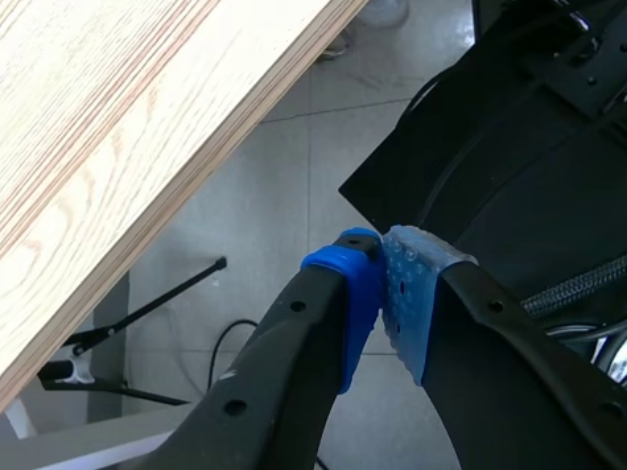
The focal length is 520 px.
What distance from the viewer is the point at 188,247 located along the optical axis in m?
1.08

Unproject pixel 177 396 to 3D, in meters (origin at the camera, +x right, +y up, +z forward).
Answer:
(-0.266, -0.318, 1.034)

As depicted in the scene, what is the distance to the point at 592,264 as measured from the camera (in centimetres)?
33.1

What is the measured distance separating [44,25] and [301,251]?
2.515 ft

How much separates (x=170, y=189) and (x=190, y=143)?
0.02 meters

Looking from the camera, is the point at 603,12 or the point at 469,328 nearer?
the point at 469,328

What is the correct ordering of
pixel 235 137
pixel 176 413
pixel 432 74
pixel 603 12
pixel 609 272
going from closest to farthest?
pixel 235 137 < pixel 609 272 < pixel 603 12 < pixel 176 413 < pixel 432 74

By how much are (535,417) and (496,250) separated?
1.000 feet

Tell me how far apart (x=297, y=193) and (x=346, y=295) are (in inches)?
35.78

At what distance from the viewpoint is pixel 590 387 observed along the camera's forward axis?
6.6 cm

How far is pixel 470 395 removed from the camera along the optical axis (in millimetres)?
88

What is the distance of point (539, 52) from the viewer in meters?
0.36

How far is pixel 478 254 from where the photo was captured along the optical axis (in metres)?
0.36

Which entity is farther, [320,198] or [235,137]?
[320,198]

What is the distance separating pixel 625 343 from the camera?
0.979ft

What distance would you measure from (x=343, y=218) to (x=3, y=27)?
2.452 feet

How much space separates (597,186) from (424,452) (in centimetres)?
63.9

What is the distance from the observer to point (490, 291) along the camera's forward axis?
0.09 meters

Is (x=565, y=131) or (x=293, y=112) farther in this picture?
(x=293, y=112)

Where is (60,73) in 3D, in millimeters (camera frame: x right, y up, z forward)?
(-106, 68, 221)

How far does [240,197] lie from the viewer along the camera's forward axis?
3.455 ft

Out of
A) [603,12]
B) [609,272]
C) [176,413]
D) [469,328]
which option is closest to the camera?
[469,328]

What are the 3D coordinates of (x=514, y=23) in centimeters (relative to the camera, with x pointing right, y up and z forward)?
(14.8, 15.6, 37.1)
